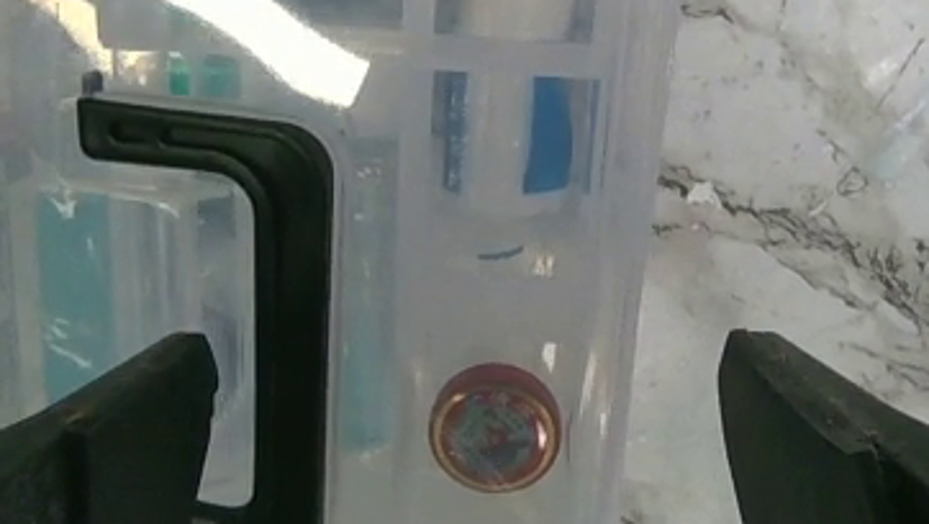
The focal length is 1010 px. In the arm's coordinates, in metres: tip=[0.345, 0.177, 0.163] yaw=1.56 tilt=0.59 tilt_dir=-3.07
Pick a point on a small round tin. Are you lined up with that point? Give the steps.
Small round tin: pixel (494, 430)
Spot straight below the gripper: (511, 135)
Offset right in the image ≈ 0.000 m
Offset up in the image ≈ -0.035 m
Image right, in the arm's axes = (cos(yaw), sin(yaw)) = (cos(1.56), sin(1.56)) = (0.011, 1.000)
Image up, in the arm's axes = (-sin(yaw), cos(yaw)) = (-1.000, 0.011)
Move = offset right × image right + offset up × image up = 0.000 × (0.011, 1.000) + (-0.035) × (-1.000, 0.011) = (0.035, 0.000) m
New position = tip + move = (0.345, 0.177) + (0.035, 0.000) = (0.380, 0.177) m
Distance to move = √(0.035² + 0.000²) = 0.035 m
Lined up (within 0.02 m)? 0.035 ≥ 0.02, so no
